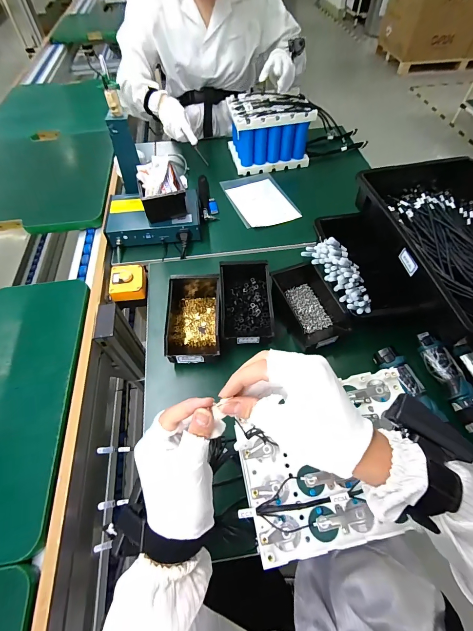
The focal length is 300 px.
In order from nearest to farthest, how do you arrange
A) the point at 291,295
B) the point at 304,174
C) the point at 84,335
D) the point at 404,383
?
1. the point at 404,383
2. the point at 84,335
3. the point at 291,295
4. the point at 304,174

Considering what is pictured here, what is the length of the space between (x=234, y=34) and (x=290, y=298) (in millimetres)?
819

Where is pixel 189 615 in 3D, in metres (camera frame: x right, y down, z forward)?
(-0.037, 0.240, 0.238)

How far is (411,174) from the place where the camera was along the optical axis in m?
0.690

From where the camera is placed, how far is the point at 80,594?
0.432 m

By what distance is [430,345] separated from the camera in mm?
571

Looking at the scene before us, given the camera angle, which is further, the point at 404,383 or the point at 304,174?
the point at 304,174

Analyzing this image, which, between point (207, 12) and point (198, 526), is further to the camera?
point (207, 12)

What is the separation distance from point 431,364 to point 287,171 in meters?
0.717

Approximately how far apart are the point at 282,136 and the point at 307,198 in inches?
7.98

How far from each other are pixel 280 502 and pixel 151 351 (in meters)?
0.367

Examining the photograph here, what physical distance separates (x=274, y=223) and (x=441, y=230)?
0.384 meters

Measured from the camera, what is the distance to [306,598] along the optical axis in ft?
1.503

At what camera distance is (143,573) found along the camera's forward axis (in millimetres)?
250

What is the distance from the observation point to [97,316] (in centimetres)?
62.2

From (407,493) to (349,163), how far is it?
1.044m

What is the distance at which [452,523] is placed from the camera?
227 mm

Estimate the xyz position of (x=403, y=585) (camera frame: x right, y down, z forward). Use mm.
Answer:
(247, 399, 439)

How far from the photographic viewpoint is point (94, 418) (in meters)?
0.554

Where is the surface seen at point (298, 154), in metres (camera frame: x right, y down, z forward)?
(0.195, -0.508, 0.939)

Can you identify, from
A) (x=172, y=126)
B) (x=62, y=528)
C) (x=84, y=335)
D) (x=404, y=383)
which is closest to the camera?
(x=62, y=528)

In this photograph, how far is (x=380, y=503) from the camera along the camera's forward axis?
0.235 m
